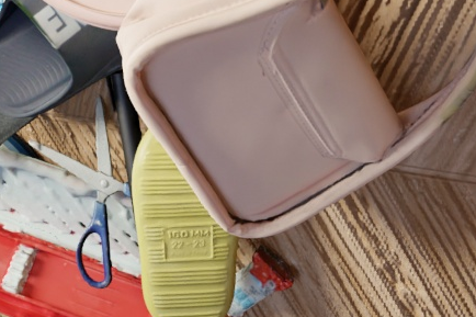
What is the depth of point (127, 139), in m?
0.840
